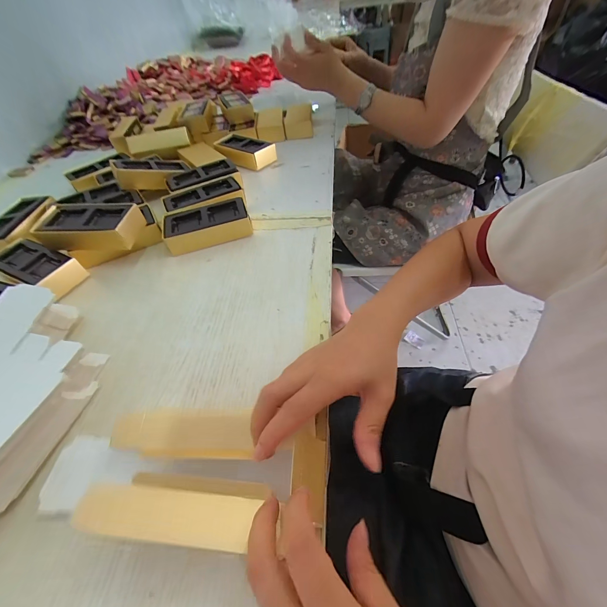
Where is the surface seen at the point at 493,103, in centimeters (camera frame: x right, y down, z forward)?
(36.3, -38.2, 54.6)

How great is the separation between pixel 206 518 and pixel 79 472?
0.389ft

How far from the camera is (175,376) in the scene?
0.280 metres

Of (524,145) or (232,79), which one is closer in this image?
(524,145)

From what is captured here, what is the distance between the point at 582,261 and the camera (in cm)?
21.0

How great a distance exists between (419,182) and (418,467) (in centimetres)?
61.0

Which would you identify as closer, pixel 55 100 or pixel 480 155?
pixel 480 155

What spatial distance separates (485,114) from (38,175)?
0.933 meters

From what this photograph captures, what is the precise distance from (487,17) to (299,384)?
23.80 inches

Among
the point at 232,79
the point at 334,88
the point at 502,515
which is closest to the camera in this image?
the point at 502,515

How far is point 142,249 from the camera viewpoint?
1.335 feet

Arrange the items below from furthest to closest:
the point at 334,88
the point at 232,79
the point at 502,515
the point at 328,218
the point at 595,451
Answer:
the point at 232,79 > the point at 334,88 > the point at 328,218 > the point at 502,515 > the point at 595,451

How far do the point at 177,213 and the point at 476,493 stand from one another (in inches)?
18.58

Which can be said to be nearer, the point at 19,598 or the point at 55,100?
the point at 19,598

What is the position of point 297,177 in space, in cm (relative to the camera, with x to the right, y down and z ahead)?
(-1.1, -22.2, 50.2)

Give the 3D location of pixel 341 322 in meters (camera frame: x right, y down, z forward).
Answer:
(0.137, 0.067, 1.035)

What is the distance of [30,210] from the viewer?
44.9 centimetres

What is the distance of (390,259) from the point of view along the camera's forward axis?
2.384 ft

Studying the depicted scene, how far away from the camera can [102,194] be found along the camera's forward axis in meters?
0.470

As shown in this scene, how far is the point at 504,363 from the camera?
1.004 metres

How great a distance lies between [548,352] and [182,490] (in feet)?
0.945

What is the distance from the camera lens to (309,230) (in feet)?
1.307

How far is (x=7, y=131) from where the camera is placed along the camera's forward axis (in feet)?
2.090
